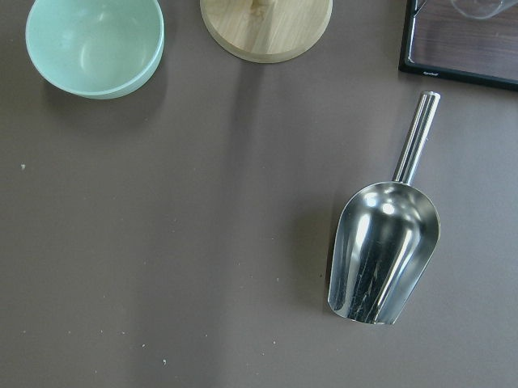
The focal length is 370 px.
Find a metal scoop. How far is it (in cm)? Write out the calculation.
Pixel: (387, 232)
Edges: (360, 190), (439, 229)
Size in pixels = √((439 − 360)² + (229 − 190)²) = 88 px
Real size ≈ 8.5 cm
Depth = focal length × real size ÷ size in pixels = 370 × 8.5 ÷ 88 = 35.7 cm
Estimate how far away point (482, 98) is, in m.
0.421
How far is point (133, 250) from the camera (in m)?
0.394
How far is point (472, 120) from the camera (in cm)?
41.7
